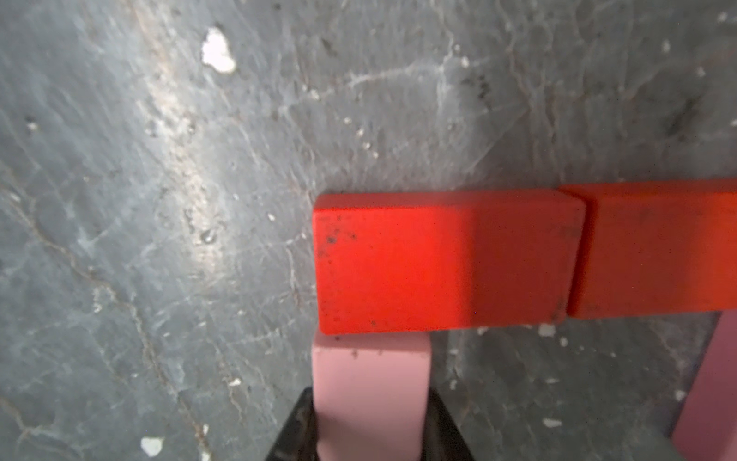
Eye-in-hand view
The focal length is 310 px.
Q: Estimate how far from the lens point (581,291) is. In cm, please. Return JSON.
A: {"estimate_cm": 7.5}
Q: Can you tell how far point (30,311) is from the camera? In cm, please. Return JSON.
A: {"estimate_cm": 8.6}
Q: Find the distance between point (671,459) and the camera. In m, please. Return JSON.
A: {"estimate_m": 0.118}
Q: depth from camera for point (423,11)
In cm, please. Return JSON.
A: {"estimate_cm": 6.8}
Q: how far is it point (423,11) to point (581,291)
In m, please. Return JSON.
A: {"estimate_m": 0.072}
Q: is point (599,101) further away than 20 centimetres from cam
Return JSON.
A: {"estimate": false}
